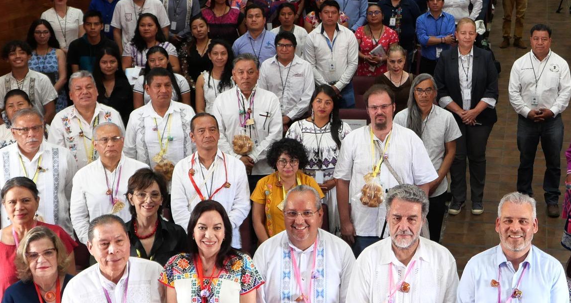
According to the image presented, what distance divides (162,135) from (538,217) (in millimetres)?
3133

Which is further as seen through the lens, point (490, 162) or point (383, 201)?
point (490, 162)

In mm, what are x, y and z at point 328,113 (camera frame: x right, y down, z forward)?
(271, -237, 5768)

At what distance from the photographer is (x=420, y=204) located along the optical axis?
12.9 feet

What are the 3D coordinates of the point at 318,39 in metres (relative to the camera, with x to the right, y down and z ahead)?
(0.29, -0.94, 7.88)

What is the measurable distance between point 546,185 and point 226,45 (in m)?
2.79

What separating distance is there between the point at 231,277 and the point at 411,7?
5.79 m

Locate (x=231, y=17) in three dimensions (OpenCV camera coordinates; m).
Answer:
(-0.49, -1.23, 8.81)

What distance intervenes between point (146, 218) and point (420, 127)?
2.46 m

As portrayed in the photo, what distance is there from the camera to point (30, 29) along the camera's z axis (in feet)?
27.1

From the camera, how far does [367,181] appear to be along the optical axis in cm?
538

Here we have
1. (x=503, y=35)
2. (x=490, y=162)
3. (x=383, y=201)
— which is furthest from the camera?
(x=503, y=35)

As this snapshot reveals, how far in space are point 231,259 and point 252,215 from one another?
5.06 feet

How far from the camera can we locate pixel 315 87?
23.6 ft

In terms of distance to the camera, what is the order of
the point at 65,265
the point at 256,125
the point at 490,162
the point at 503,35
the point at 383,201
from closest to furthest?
the point at 65,265 → the point at 383,201 → the point at 256,125 → the point at 490,162 → the point at 503,35

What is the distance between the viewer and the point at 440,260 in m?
3.97

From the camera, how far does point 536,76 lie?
281 inches

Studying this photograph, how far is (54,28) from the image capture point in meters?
8.95

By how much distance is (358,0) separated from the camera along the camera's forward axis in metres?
9.18

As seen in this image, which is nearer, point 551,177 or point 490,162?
point 551,177

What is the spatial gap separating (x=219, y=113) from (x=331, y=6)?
6.14ft

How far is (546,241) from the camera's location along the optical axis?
22.5 feet

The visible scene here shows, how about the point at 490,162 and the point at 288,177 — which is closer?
the point at 288,177
